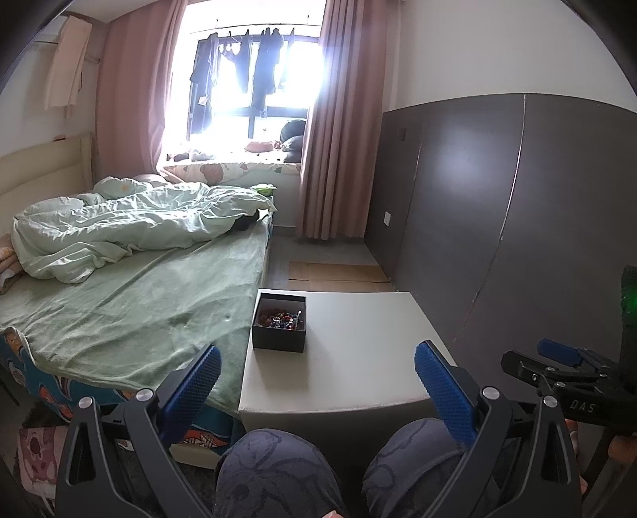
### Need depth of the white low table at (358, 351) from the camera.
49 cm.

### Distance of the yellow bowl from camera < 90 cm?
The camera can't see the yellow bowl from here.

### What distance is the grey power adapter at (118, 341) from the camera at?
I don't see the grey power adapter anywhere in the frame.

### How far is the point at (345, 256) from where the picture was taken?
193 cm.

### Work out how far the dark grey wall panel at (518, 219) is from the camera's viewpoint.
60 cm.

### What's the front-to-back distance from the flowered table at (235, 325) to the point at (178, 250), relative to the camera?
The camera can't see the flowered table from here.

